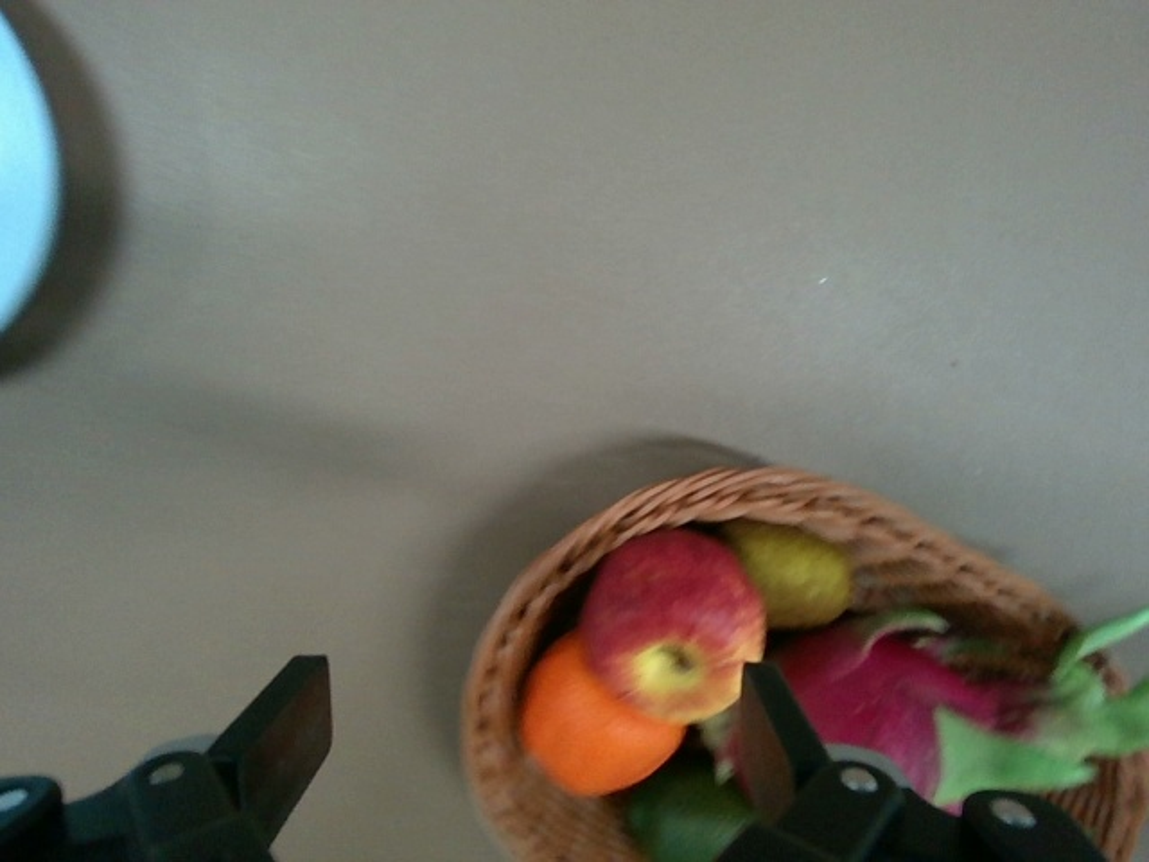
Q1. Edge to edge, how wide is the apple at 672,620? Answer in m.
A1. 0.069

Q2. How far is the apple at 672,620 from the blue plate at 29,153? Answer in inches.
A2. 12.6

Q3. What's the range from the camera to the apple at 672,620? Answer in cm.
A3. 25.6

